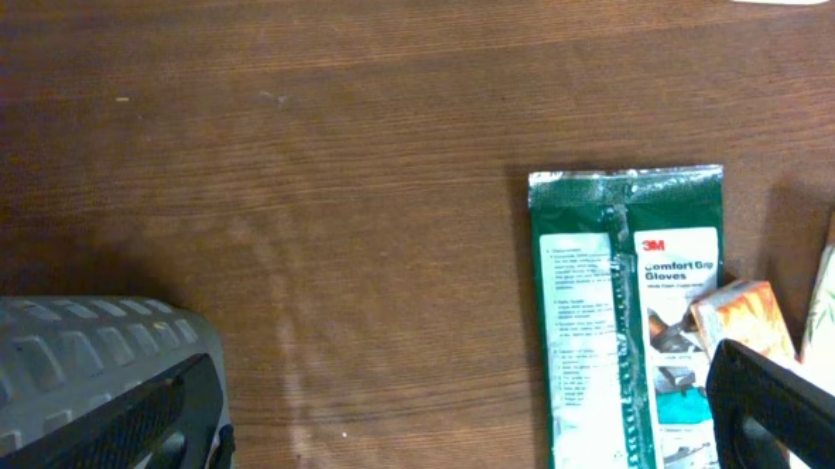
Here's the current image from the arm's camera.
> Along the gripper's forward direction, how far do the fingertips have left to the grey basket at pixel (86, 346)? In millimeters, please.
About 99 mm
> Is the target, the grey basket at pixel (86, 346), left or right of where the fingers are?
Left
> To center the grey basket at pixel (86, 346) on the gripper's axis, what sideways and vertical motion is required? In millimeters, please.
Left by 179 mm, down by 83 mm
